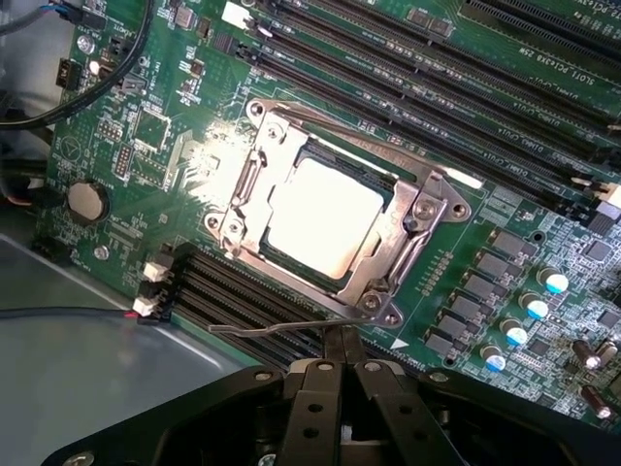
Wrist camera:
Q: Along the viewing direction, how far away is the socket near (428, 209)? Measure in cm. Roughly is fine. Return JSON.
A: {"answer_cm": 15}
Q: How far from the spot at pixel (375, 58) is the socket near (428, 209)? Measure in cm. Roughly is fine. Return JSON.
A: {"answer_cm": 6}
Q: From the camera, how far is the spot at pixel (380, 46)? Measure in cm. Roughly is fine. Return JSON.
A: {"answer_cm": 14}
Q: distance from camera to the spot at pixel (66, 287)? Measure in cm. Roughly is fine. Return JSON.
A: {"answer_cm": 20}
